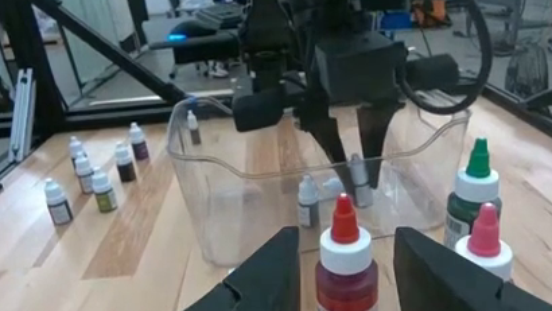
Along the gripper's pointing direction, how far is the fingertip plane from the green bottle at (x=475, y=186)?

Counting only the direction the gripper points, the green bottle at (x=475, y=186) is ahead of the jaw tips by 16.5cm.

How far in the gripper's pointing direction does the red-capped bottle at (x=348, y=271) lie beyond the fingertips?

The forward distance from the fingertips along the tool axis to the red-capped bottle at (x=348, y=271) is 9.4cm.

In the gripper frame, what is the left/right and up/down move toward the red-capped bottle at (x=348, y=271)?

The end effector points straight at the red-capped bottle at (x=348, y=271) after shifting 1.1cm right and 7.2cm down.

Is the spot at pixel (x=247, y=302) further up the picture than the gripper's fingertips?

No.

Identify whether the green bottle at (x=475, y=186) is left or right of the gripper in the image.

In the photo, the green bottle at (x=475, y=186) is found to the right of the gripper.

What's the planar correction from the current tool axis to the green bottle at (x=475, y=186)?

The in-plane displacement from the gripper axis to the green bottle at (x=475, y=186) amounts to 10.0cm right and 5.5cm down.

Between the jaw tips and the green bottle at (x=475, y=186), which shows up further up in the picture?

The green bottle at (x=475, y=186) is further up in the picture.

